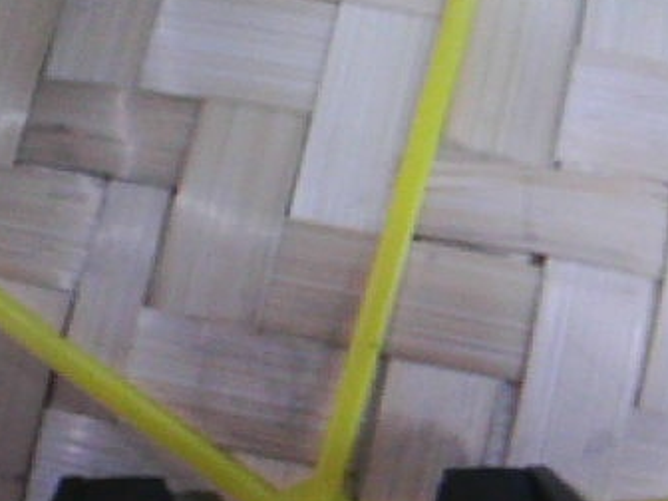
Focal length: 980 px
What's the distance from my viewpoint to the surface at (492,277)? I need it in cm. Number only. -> 13.4
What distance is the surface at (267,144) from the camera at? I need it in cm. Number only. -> 13.6
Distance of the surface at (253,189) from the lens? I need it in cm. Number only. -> 13.5
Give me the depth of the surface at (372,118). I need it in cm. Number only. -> 13.6
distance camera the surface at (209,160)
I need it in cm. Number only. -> 13.5
